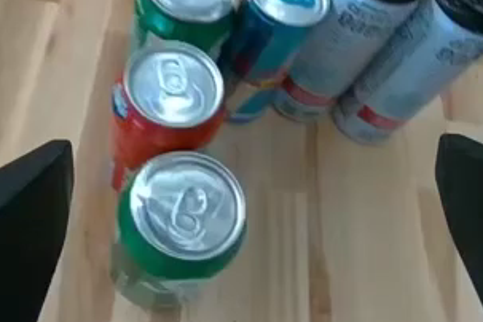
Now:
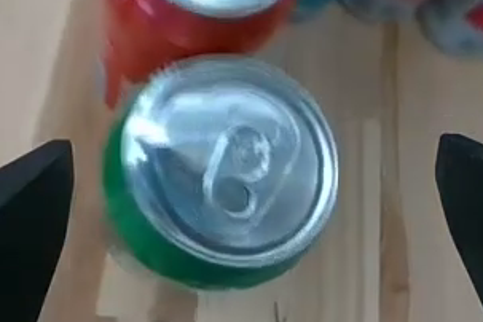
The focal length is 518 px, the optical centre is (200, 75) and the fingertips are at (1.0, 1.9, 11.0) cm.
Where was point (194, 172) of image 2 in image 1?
[166, 212]
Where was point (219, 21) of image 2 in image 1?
[181, 130]
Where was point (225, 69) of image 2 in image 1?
[182, 157]
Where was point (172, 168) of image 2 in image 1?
[155, 210]
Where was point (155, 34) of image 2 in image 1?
[144, 140]
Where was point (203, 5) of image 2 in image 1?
[171, 121]
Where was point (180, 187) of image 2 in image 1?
[163, 220]
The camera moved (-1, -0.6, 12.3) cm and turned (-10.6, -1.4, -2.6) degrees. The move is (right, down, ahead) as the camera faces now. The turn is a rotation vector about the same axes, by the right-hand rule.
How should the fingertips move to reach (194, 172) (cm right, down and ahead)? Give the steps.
In image 1: (166, 212)
Lens distortion: small
Corrected for the turn = (166, 212) rotated by (10.6, 1.4, 2.6) degrees = (176, 112)
Parallax in y = 112 − 172 = -60 px
Pixels from centre = 112 − 75 = 37 px
Depth = (focal length × move down − pixels from centre × move ahead) / parallax = (518 × (-0.6) − 37 × 12.3) / (-60) = (-310.8 − 455.1) / (-60) = -765.9 / (-60) = 12.8 cm
Right of the camera = (x − centre x) × depth / focal length = (194 − 200) × 12.8 / 518 = -0.1 cm
Down from the camera = (y − centre y) × depth / focal length = (172 − 75) × 12.8 / 518 = 2.4 cm
Offset = (right, down, depth) − fingertips = (-0.1, 2.4, 12.8) − (1.0, 1.9, 11.0) = (-1.1, 0.5, 1.8) cm
Between the fingers? no
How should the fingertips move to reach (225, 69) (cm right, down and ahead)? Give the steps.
In image 1: (182, 157)
Lens distortion: small
Corrected for the turn = (182, 157) rotated by (10.6, 1.4, 2.6) degrees = (193, 60)
Parallax in x = 193 − 225 = -32 px
Pixels from centre = 193 − 200 = -7 px
Depth = (focal length × move right − pixels from centre × move ahead) / parallax = (518 × (-1) − (-7) × 12.3) / (-32) = (-518 − (-86.1)) / (-32) = -431.9 / (-32) = 13.5 cm
Right of the camera = (x − centre x) × depth / focal length = (225 − 200) × 13.5 / 518 = 0.7 cm
Down from the camera = (y − centre y) × depth / focal length = (69 − 75) × 13.5 / 518 = -0.2 cm
Offset = (right, down, depth) − fingertips = (0.7, -0.2, 13.5) − (1.0, 1.9, 11.0) = (-0.3, -2.1, 2.5) cm
Between the fingers? no
